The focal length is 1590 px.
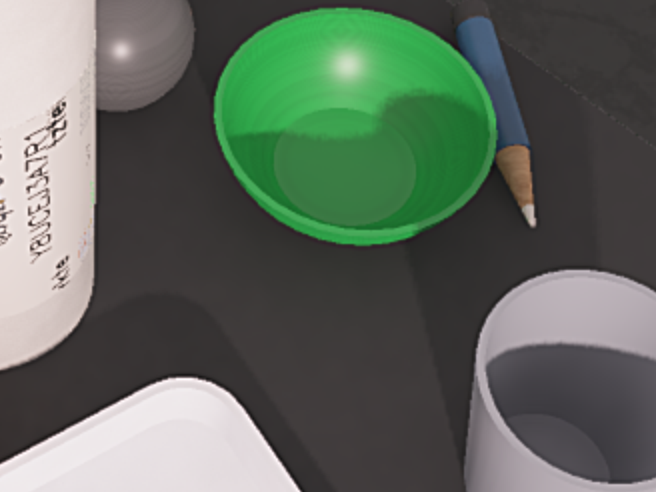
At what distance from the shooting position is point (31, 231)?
54.2cm

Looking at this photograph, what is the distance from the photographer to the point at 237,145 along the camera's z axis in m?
0.659

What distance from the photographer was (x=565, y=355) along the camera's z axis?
0.601 metres

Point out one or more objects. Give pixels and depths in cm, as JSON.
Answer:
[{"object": "ball", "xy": [139, 33], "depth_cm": 63.8}, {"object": "bowl", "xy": [355, 125], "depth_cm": 69.4}]

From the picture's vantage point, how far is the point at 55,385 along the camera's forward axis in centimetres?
61.4

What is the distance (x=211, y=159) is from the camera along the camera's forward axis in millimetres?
680

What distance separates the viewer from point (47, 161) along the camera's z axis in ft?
1.691

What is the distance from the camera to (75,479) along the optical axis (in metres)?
0.592

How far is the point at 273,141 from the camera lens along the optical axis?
68.2cm
